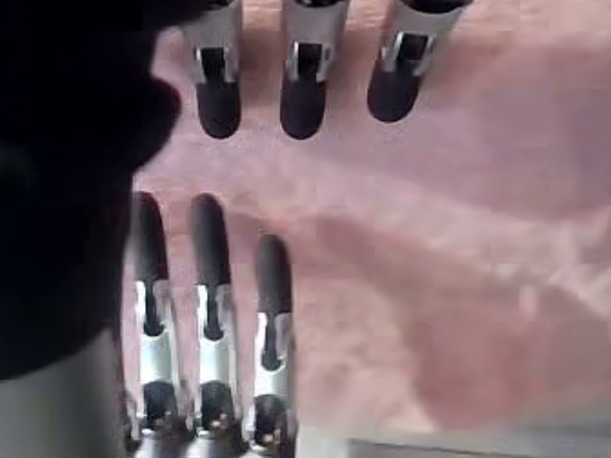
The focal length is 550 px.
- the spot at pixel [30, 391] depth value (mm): 75
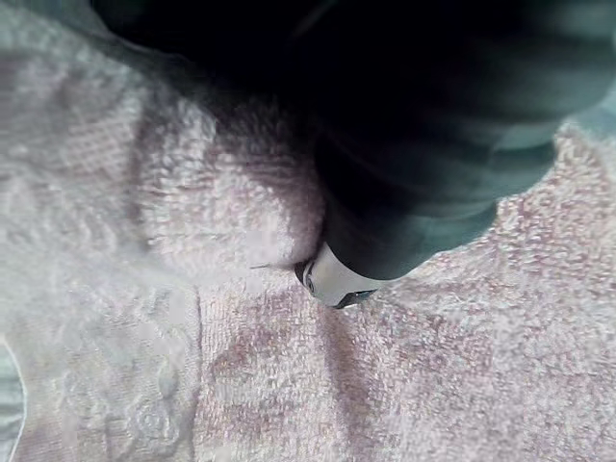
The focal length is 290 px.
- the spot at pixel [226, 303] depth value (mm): 108
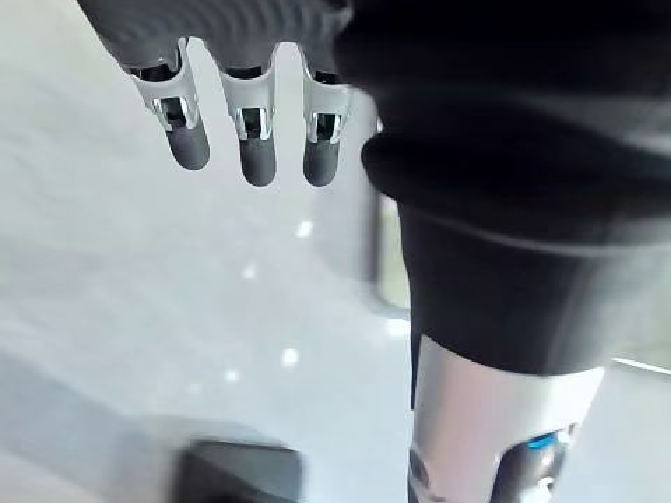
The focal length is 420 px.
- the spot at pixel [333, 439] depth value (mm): 164
